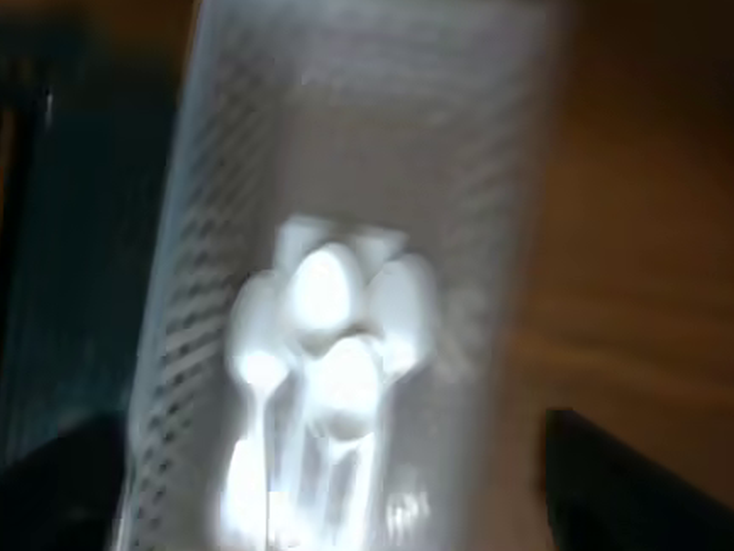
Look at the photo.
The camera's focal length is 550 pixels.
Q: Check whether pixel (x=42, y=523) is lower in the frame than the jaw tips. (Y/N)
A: Y.
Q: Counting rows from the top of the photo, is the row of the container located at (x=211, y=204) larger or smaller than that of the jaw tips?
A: The row number is smaller for the container located at (x=211, y=204).
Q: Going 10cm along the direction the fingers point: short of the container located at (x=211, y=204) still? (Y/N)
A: Y.
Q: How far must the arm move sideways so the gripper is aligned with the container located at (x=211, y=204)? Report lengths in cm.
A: Maybe 5.6cm left.
